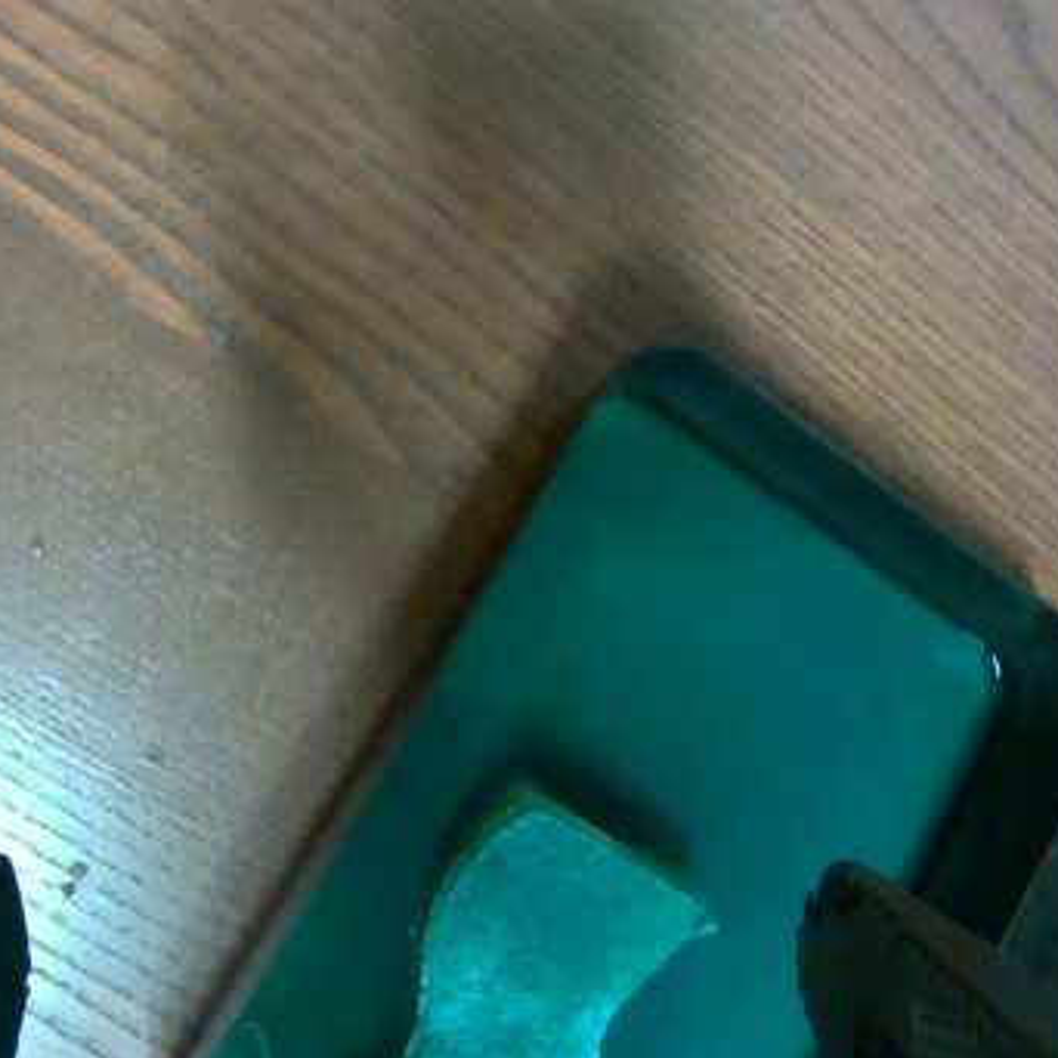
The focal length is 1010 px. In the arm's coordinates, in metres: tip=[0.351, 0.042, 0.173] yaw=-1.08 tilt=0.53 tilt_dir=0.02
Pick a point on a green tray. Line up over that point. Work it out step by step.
Green tray: pixel (790, 694)
Going straight down, the gripper lands at: (233, 689)
Error right in the image: about 0.172 m
Error up in the image: about -0.005 m
Image right, in the arm's axes = (cos(yaw), sin(yaw)) = (cos(-1.08), sin(-1.08)) = (0.471, -0.882)
Image up, in the arm's axes = (-sin(yaw), cos(yaw)) = (0.882, 0.471)
Move = error right * image right + error up * image up = 0.172 * (0.471, -0.882) + (-0.005) * (0.882, 0.471) = (0.077, -0.154) m
New position = tip + move = (0.351, 0.042) + (0.077, -0.154) = (0.428, -0.112) m
Distance to move = sqrt(0.077^2 + (-0.154)^2) = 0.172 m
Lined up before moving (within 0.02 m)? 0.172 >= 0.02, so no
